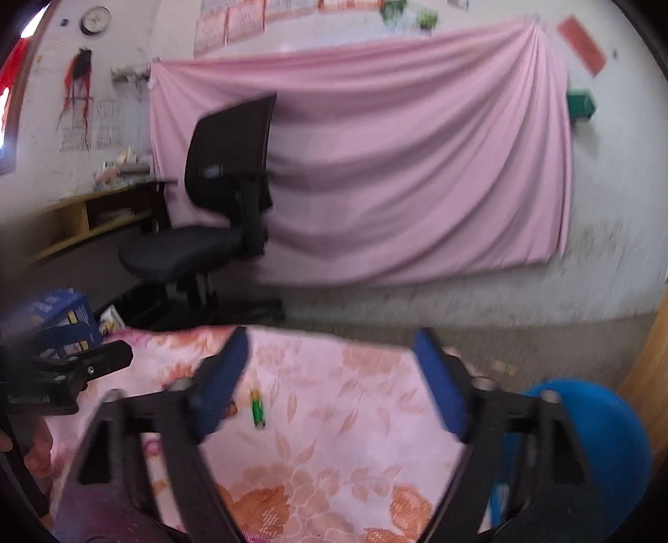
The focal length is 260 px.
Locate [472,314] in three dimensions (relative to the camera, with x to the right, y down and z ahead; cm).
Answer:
(66.9, 22.9, 104.8)

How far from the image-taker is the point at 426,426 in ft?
0.570

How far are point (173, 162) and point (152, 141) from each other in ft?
0.561

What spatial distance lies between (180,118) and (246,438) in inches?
48.82

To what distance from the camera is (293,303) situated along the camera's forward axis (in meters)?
1.214

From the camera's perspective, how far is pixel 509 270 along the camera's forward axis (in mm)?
936

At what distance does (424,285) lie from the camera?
104.9 centimetres

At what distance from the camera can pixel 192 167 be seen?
90.7cm

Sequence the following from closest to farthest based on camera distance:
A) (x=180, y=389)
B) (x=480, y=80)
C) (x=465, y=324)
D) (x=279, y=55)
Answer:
1. (x=180, y=389)
2. (x=480, y=80)
3. (x=279, y=55)
4. (x=465, y=324)

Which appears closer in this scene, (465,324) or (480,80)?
(480,80)

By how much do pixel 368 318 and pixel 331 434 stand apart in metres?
1.001

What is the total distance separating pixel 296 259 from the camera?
1045 mm

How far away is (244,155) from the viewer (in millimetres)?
787

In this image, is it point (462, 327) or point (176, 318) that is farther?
point (176, 318)

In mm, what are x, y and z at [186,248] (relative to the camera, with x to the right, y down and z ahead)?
(-380, -46, 607)

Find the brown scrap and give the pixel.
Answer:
[231, 408]

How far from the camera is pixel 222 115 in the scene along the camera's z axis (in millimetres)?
840

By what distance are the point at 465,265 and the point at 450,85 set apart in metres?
0.713
